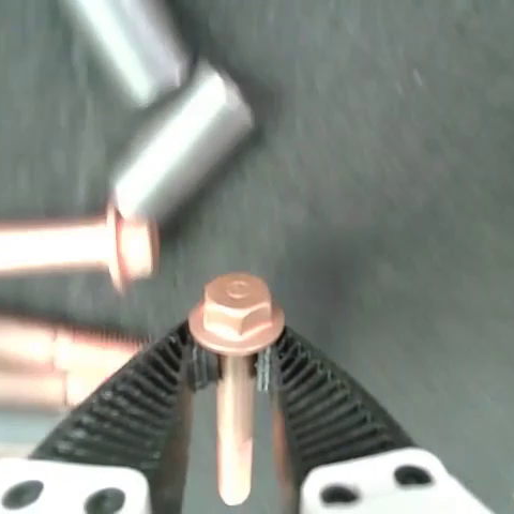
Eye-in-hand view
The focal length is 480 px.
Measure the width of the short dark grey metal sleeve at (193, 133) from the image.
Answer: roughly 0.8 inches
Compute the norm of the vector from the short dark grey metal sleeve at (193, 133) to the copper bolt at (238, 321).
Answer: roughly 1.9 inches
